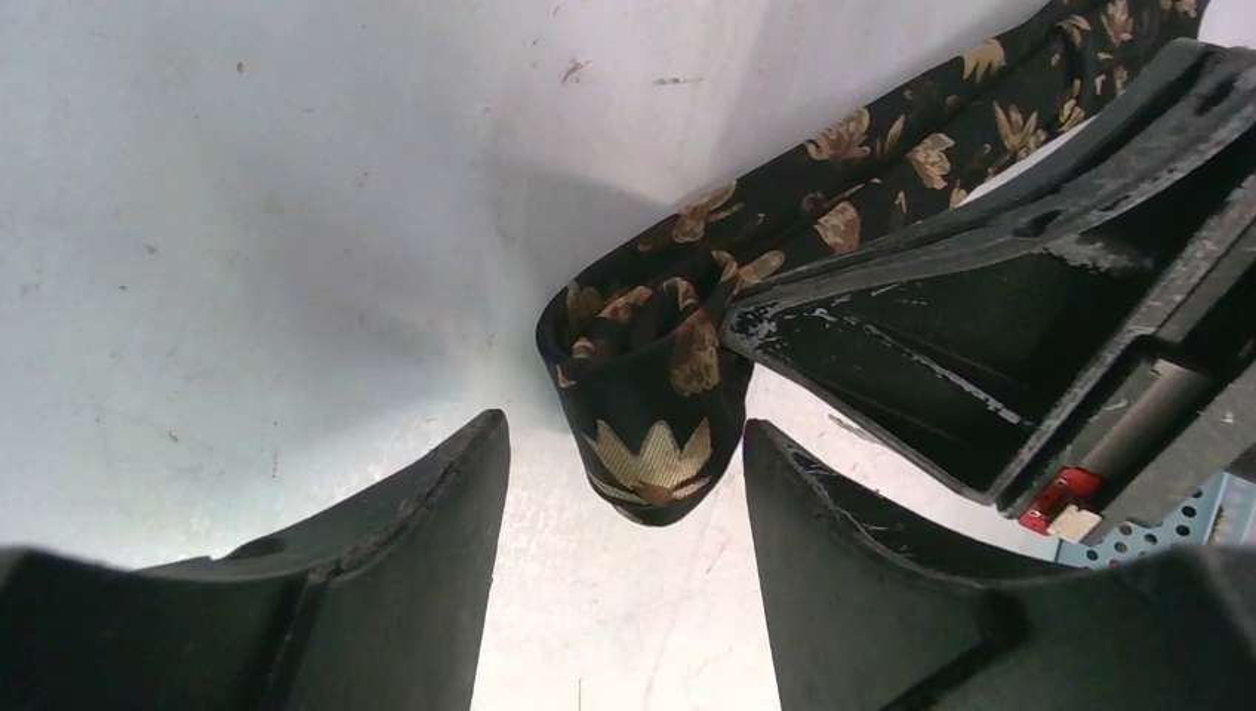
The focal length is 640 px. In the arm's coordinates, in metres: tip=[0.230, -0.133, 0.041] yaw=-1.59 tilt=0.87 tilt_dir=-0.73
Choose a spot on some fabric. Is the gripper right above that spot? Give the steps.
Fabric: at (652, 384)
Going straight down, the gripper lands at: (622, 432)
Error right in the picture ≈ 0.001 m
Error up in the picture ≈ 0.014 m
Picture right, in the arm's axes = (cos(yaw), sin(yaw)) = (cos(-1.59), sin(-1.59)) = (-0.019, -1.000)
Picture up, in the arm's axes = (-sin(yaw), cos(yaw)) = (1.000, -0.019)
Move = error right · picture right + error up · picture up = 0.001 · (-0.019, -1.000) + 0.014 · (1.000, -0.019) = (0.014, -0.001) m
New position = tip + move = (0.230, -0.133) + (0.014, -0.001) = (0.244, -0.134) m
Distance to move = √(0.014² + (-0.001)²) = 0.014 m
Lined up (within 0.02 m)? 0.014 < 0.02, so yes
